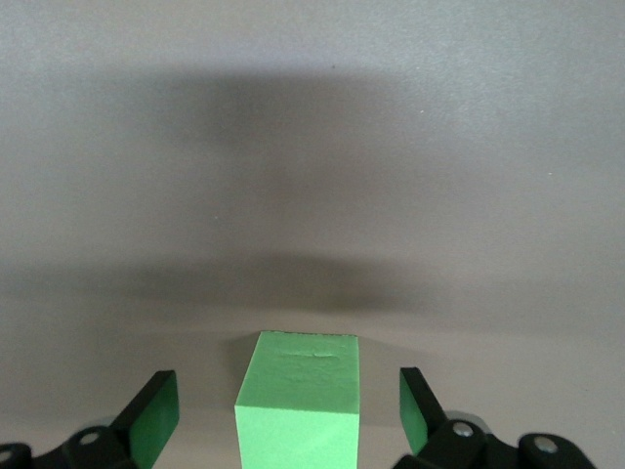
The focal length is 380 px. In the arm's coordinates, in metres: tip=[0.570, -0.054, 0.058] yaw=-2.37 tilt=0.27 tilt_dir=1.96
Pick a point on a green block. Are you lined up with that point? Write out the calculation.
Green block: at (301, 396)
Spot straight below the gripper: (305, 300)
Error right in the picture ~ 0.003 m
Error up in the picture ~ -0.028 m
Picture right, in the arm's axes = (cos(yaw), sin(yaw)) = (cos(-2.37), sin(-2.37)) = (-0.717, -0.697)
Picture up, in the arm's axes = (-sin(yaw), cos(yaw)) = (0.697, -0.717)
Move = error right * picture right + error up * picture up = 0.003 * (-0.717, -0.697) + (-0.028) * (0.697, -0.717) = (-0.022, 0.018) m
Goal = tip + move = (0.570, -0.054) + (-0.022, 0.018) = (0.548, -0.036) m
Length of the move = sqrt((-0.022)**2 + 0.018**2) = 0.028 m
Lined up (within 0.02 m)? 0.028 >= 0.02, so no
